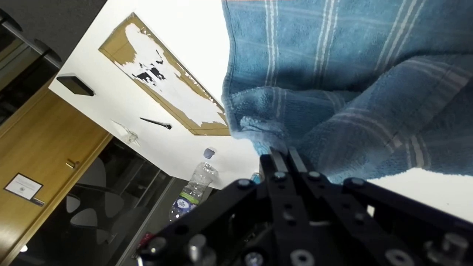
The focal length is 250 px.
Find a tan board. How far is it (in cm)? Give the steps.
Position in the image: (158, 73)
Edges: (114, 29), (213, 135)
Size in pixels = √((213 − 114)² + (135 − 29)²) = 145 px
Actual size ≈ 29.2 cm
Depth = focal length × actual size / size in pixels = 250 × 29.2 / 145 = 50.3 cm
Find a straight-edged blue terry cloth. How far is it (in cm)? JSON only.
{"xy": [349, 86], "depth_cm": 27.1}
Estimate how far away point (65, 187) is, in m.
3.125
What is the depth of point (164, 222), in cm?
403.2
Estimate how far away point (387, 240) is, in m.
0.076
